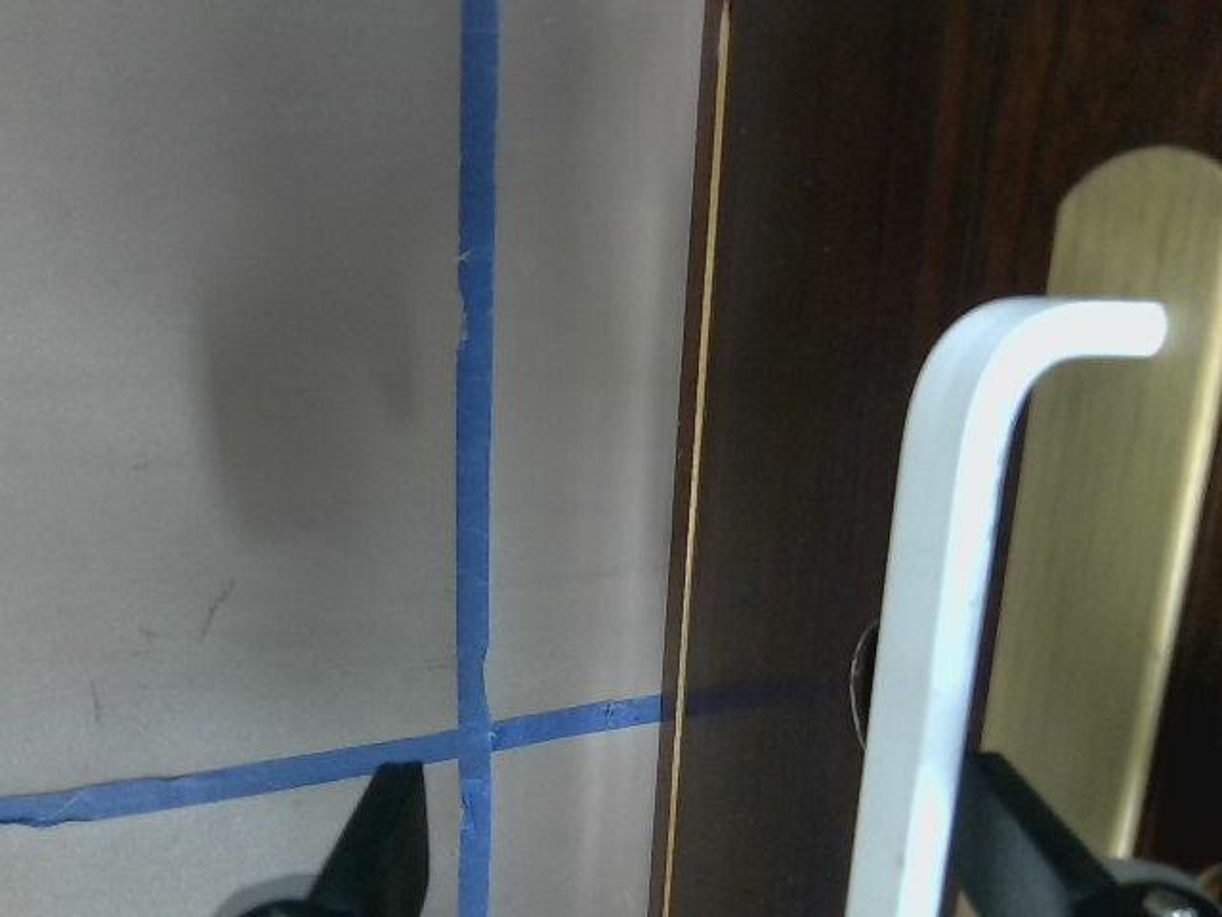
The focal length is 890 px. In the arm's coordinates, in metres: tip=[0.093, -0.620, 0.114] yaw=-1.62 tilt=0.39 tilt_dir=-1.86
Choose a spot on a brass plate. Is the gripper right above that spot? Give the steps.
Brass plate: pixel (1127, 518)
Going straight down, the gripper lands at: (514, 579)
Offset right in the image ≈ 0.047 m
Offset up in the image ≈ 0.054 m
Image right, in the arm's axes = (cos(yaw), sin(yaw)) = (cos(-1.62), sin(-1.62)) = (-0.049, -0.999)
Image up, in the arm's axes = (-sin(yaw), cos(yaw)) = (0.999, -0.049)
Move = offset right × image right + offset up × image up = 0.047 × (-0.049, -0.999) + 0.054 × (0.999, -0.049) = (0.052, -0.050) m
New position = tip + move = (0.093, -0.620) + (0.052, -0.050) = (0.145, -0.670) m
Length of the move = √(0.052² + (-0.050)²) = 0.072 m
Lined up (within 0.02 m)? 0.072 ≥ 0.02, so no
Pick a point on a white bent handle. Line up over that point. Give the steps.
White bent handle: pixel (955, 612)
Going straight down, the gripper lands at: (514, 579)
Offset right in the image ≈ 0.020 m
Offset up in the image ≈ 0.044 m, after correcting for the viewing angle (in raw pixels, the point is below the landing spot)
Image right, in the arm's axes = (cos(yaw), sin(yaw)) = (cos(-1.62), sin(-1.62)) = (-0.049, -0.999)
Image up, in the arm's axes = (-sin(yaw), cos(yaw)) = (0.999, -0.049)
Move = offset right × image right + offset up × image up = 0.020 × (-0.049, -0.999) + 0.044 × (0.999, -0.049) = (0.043, -0.022) m
New position = tip + move = (0.093, -0.620) + (0.043, -0.022) = (0.136, -0.642) m
Length of the move = √(0.043² + (-0.022)²) = 0.048 m
Lined up to begin with (within 0.02 m)? 0.048 ≥ 0.02, so no
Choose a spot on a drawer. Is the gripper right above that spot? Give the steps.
Drawer: pixel (821, 383)
Going straight down, the gripper lands at: (514, 579)
Offset right in the image ≈ 0.056 m
Offset up in the image ≈ 0.064 m
Image right, in the arm's axes = (cos(yaw), sin(yaw)) = (cos(-1.62), sin(-1.62)) = (-0.049, -0.999)
Image up, in the arm's axes = (-sin(yaw), cos(yaw)) = (0.999, -0.049)
Move = offset right × image right + offset up × image up = 0.056 × (-0.049, -0.999) + 0.064 × (0.999, -0.049) = (0.061, -0.059) m
New position = tip + move = (0.093, -0.620) + (0.061, -0.059) = (0.154, -0.679) m
Length of the move = √(0.061² + (-0.059)²) = 0.085 m
Lined up (within 0.02 m)? 0.085 ≥ 0.02, so no
